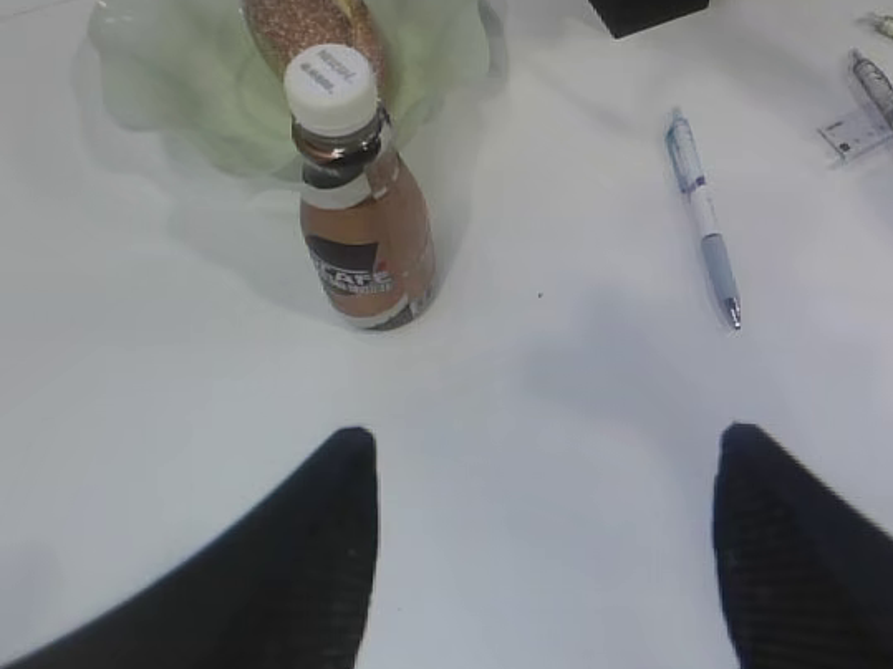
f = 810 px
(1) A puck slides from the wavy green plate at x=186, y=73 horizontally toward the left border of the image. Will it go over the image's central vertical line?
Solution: No
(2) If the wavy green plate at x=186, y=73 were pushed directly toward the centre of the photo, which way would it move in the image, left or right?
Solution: Right
